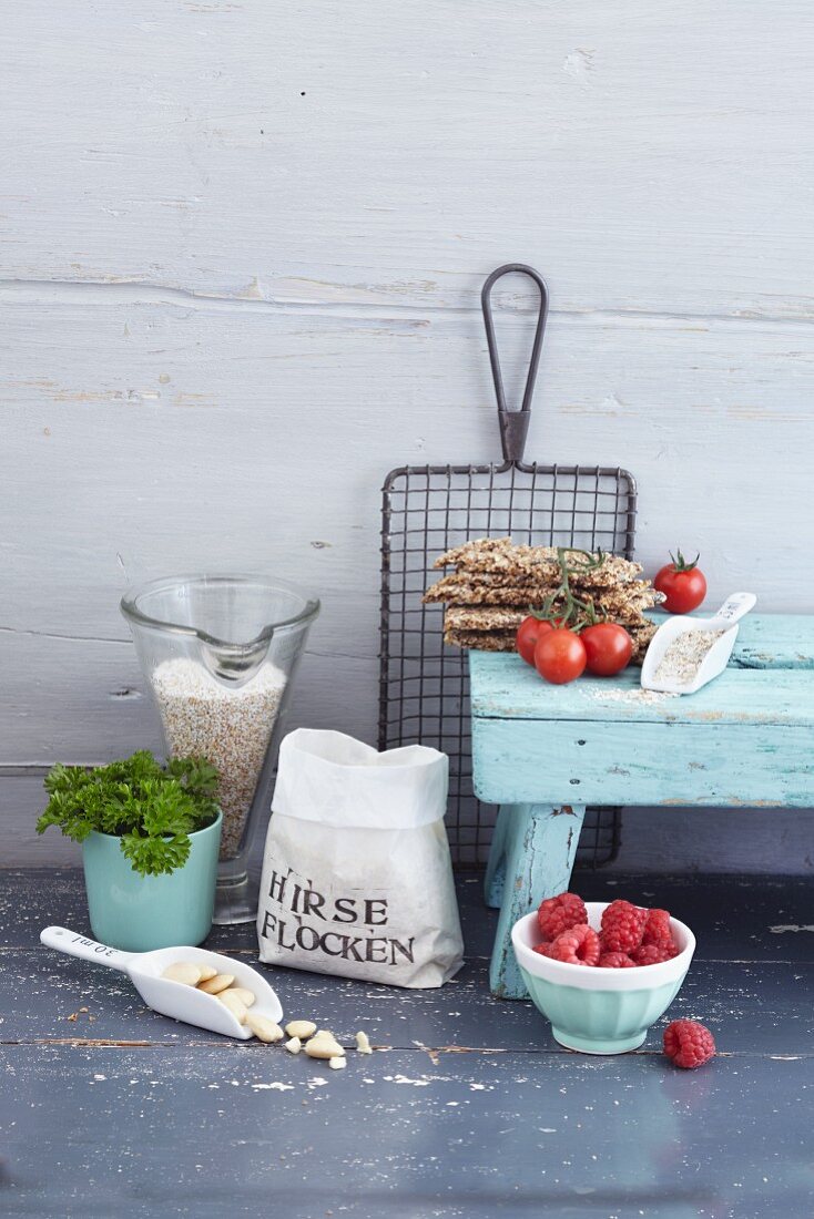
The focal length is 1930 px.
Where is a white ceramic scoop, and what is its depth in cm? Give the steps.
Location: (172, 990)
Edges: (40, 934), (280, 1016)
Size in the image = √((280 - 40)² + (1016 - 934)²) = 254 px
Real size ≈ 11.8 cm
Distance = focal length · real size / size in the image = 1930 · 11.8 / 254 = 89.7 cm
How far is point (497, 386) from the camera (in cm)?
101.5
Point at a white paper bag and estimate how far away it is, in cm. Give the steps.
Location: (360, 862)
Edges: (338, 733), (379, 982)
Size in the image = √((379 - 338)² + (982 - 733)²) = 252 px
Real size ≈ 12.1 cm
Distance = focal length · real size / size in the image = 1930 · 12.1 / 252 = 92.7 cm
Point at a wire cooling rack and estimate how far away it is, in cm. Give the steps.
Location: (451, 523)
Edges: (457, 860), (530, 269)
Size in the image = √((530 - 457)² + (860 - 269)²) = 595 px
Real size ≈ 32.3 cm
Distance = focal length · real size / size in the image = 1930 · 32.3 / 595 = 104.8 cm
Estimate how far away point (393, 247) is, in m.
1.010
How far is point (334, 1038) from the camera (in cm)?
87.8
